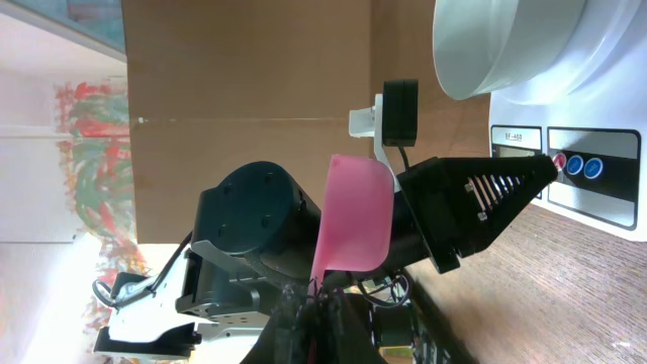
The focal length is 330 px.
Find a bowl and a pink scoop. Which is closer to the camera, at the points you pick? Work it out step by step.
Bowl: pixel (538, 21), depth: about 17.4 cm
Pink scoop: pixel (354, 241), depth: about 10.8 cm
Compare the depths: 10.8 < 17.4
Answer: pink scoop
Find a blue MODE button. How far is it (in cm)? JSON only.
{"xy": [593, 166], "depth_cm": 19.8}
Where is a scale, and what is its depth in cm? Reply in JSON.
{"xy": [569, 115], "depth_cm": 21.2}
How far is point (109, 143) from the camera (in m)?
2.31
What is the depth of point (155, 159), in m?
1.01
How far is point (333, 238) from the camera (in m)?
0.11
